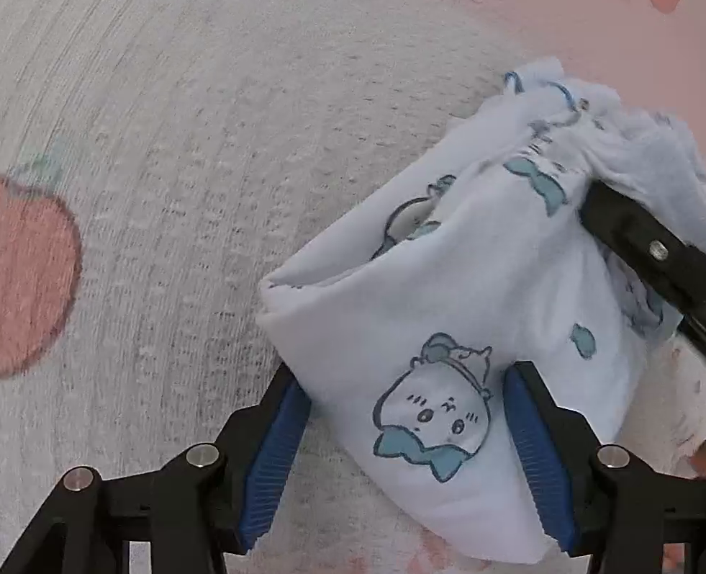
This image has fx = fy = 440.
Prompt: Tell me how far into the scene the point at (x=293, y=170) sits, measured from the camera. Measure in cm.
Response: About 14.1 centimeters from the camera.

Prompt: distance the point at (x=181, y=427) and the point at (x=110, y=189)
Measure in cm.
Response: approx 7.2 centimeters

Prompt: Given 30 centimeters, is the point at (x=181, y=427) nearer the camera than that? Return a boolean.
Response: true

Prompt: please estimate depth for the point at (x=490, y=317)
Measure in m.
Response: Roughly 0.116 meters.

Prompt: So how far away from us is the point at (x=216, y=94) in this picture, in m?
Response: 0.130 meters from the camera.

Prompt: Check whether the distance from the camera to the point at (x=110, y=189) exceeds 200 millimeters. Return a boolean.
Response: false

